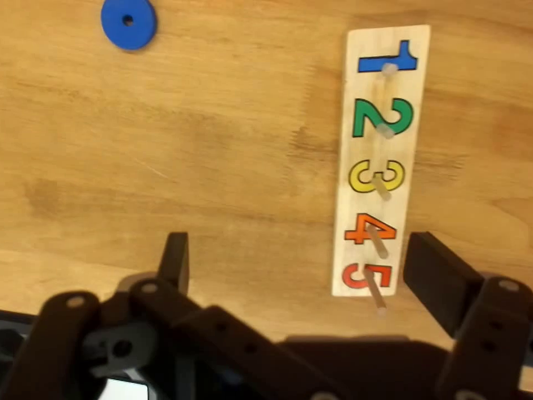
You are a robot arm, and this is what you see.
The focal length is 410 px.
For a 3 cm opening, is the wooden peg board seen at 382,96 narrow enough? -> Nope.
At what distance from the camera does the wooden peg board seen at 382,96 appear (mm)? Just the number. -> 291
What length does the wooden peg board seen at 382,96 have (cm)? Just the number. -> 21.6
